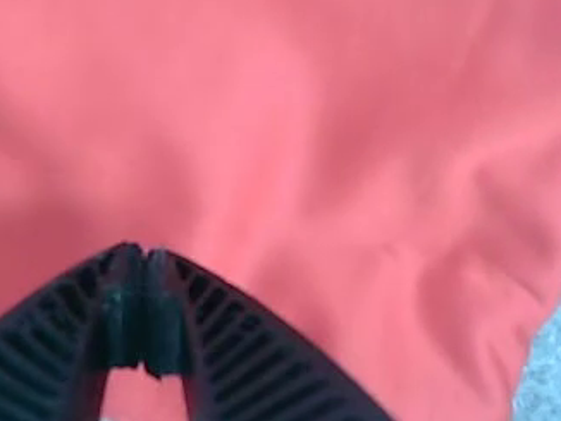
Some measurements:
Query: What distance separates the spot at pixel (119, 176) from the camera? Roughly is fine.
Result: 7 inches
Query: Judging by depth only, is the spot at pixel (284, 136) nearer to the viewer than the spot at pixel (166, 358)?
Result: no
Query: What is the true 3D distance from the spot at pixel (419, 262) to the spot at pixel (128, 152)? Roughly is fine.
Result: 3 inches
